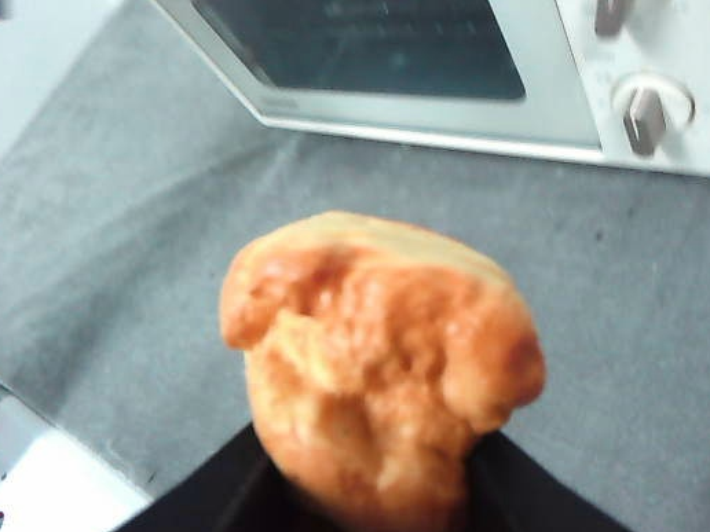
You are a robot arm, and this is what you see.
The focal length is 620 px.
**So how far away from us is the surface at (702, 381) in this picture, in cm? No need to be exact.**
Maybe 30 centimeters.

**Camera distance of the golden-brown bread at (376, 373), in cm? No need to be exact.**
Somewhere near 8 centimeters.

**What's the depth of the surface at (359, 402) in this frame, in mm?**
About 83 millimeters.

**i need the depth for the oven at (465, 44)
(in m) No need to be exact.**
It's about 0.33 meters away.

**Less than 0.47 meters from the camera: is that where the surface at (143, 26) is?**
Nope

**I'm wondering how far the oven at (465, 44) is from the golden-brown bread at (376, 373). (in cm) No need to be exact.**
About 28 centimeters.

